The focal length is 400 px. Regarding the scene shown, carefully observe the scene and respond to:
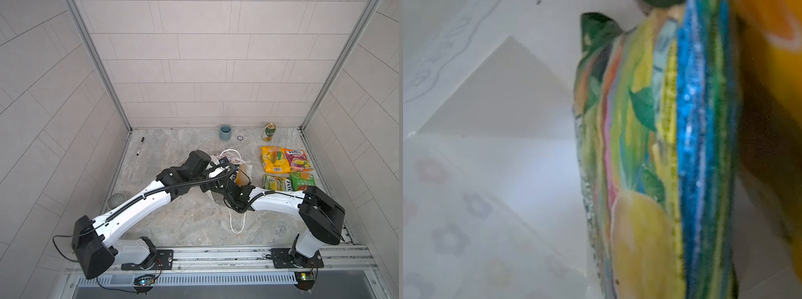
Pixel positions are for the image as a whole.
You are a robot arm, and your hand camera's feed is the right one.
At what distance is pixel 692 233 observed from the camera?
0.243 feet

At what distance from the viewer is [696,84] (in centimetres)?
7.2

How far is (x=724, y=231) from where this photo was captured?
74 millimetres

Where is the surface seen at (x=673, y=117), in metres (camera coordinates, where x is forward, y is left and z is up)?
(0.074, -0.014, 0.005)

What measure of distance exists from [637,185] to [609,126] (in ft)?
0.055

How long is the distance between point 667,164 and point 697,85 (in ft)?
0.050

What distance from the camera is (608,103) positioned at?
3.79 inches

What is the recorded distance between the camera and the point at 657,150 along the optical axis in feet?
0.257

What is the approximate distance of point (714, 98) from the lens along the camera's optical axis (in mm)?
71

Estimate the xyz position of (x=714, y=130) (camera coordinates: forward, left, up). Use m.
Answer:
(0.072, -0.021, 0.003)

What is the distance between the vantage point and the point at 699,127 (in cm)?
7.2

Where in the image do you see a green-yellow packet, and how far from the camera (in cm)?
[650,199], 8.2 cm

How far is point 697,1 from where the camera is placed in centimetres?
7.1
